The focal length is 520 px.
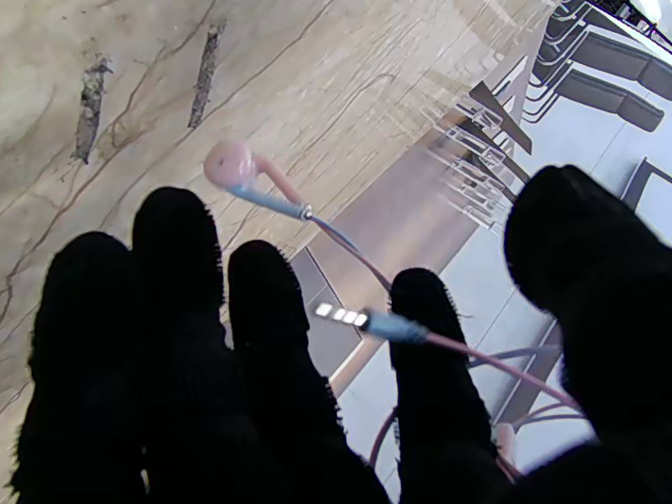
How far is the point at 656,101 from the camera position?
1.015 m

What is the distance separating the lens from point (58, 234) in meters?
0.201

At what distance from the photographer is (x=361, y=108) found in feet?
1.303

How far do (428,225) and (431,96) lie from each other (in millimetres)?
185

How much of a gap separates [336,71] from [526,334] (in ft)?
1.490

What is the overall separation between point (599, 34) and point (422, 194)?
652mm

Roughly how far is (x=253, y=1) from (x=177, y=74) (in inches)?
1.66

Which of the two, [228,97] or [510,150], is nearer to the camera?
[228,97]

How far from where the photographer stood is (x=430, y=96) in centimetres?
56.0

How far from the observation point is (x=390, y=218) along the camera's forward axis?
671mm

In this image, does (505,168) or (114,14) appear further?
(505,168)

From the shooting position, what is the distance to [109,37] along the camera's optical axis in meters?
0.155

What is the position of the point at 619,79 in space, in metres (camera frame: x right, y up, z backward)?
(0.564, 0.344, -1.020)

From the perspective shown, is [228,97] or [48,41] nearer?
[48,41]

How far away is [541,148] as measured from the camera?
896 mm

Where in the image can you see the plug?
[372,323]

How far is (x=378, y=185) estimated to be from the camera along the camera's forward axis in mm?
696

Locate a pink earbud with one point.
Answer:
(232,161)

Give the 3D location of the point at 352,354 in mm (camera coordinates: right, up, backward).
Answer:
(18, -111, -570)
